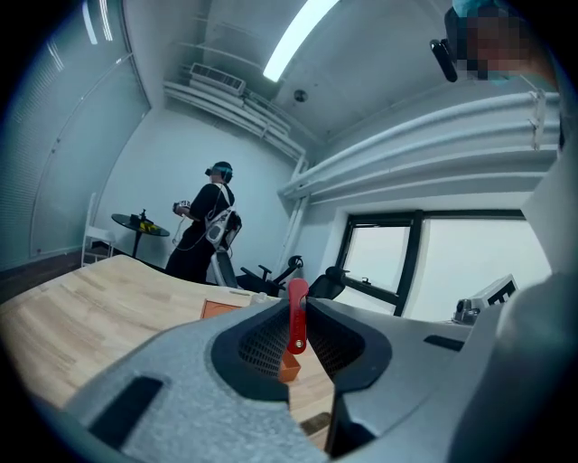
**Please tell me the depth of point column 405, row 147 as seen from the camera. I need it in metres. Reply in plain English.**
The depth is 0.79 m.

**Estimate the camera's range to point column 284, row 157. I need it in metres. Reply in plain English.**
It's 2.48 m away.

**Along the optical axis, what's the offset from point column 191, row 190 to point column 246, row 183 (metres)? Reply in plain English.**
It's 0.43 m deeper.

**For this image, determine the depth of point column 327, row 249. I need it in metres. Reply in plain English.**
1.68 m, roughly.

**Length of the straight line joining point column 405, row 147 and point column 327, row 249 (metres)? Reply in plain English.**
That's roughly 1.33 m.

